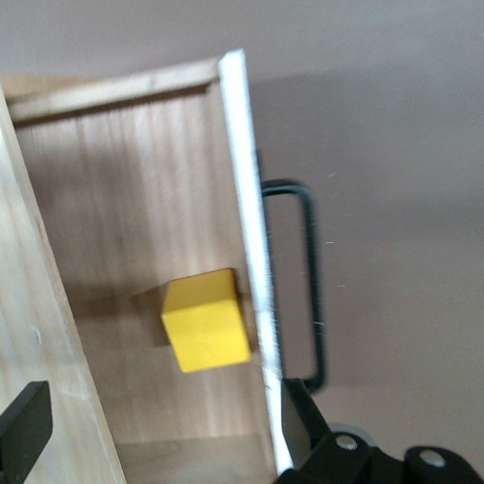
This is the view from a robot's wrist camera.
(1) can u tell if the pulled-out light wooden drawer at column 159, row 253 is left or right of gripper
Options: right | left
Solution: left
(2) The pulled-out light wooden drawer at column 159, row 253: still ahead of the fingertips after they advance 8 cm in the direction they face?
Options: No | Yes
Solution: Yes
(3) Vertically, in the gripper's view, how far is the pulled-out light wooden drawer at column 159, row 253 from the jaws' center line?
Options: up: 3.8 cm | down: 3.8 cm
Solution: up: 3.8 cm
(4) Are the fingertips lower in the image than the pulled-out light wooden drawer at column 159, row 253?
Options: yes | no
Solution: yes
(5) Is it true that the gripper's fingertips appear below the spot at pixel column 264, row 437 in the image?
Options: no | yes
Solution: no
